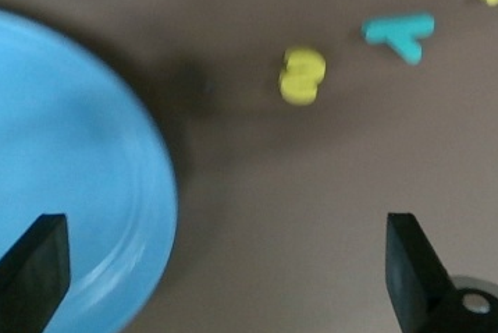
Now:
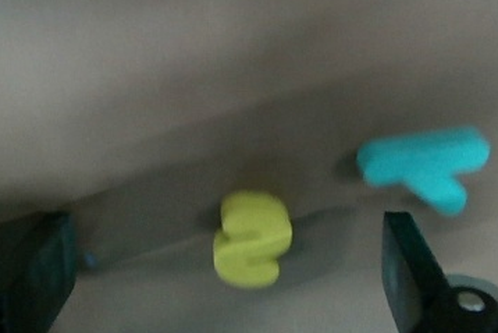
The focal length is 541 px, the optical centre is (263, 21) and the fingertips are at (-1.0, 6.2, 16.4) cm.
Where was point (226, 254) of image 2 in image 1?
[287, 82]
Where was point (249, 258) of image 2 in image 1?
[301, 85]
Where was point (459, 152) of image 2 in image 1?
[417, 26]
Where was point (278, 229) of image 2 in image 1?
[318, 67]
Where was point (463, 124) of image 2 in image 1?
[420, 10]
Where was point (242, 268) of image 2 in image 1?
[297, 91]
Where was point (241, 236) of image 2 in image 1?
[296, 72]
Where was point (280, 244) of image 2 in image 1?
[318, 77]
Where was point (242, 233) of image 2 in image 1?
[298, 69]
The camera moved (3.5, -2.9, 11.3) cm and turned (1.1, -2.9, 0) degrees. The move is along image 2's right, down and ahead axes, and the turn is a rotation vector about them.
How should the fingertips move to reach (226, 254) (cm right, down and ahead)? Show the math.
In image 1: (287, 82)
Lens distortion: small
Corrected for the turn = (287, 82) rotated by (-1.1, 2.9, 0) degrees = (315, 93)
Parallax in y = 93 - 254 = -161 px
Pixels from centre = 93 - 21 = 72 px
Depth = (focal length × move down - pixels from centre × move ahead) / parallax = (541 × (-2.9) - 72 × 11.3) / (-161) = (-1568.9 - 813.6) / (-161) = -2382.5 / (-161) = 14.8 cm
Right of the camera = (x - centre x) × depth / focal length = (226 - 263) × 14.8 / 541 = -1.0 cm
Down from the camera = (y - centre y) × depth / focal length = (254 - 21) × 14.8 / 541 = 6.4 cm
Offset = (right, down, depth) - fingertips = (-1.0, 6.4, 14.8) - (-1.0, 6.2, 16.4) = (0.0, 0.2, -1.6) cm
Between the fingers? yes
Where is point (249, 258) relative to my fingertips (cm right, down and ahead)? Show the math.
In image 1: (301, 85)
Lens distortion: small
Corrected for the turn = (301, 85) rotated by (-1.1, 2.9, 0) degrees = (329, 96)
Parallax in y = 96 - 258 = -162 px
Pixels from centre = 96 - 21 = 75 px
Depth = (focal length × move down - pixels from centre × move ahead) / parallax = (541 × (-2.9) - 75 × 11.3) / (-162) = (-1568.9 - 847.5) / (-162) = -2416.4 / (-162) = 14.9 cm
Right of the camera = (x - centre x) × depth / focal length = (249 - 263) × 14.9 / 541 = -0.4 cm
Down from the camera = (y - centre y) × depth / focal length = (258 - 21) × 14.9 / 541 = 6.5 cm
Offset = (right, down, depth) - fingertips = (-0.4, 6.5, 14.9) - (-1.0, 6.2, 16.4) = (0.6, 0.3, -1.5) cm
Between the fingers? yes
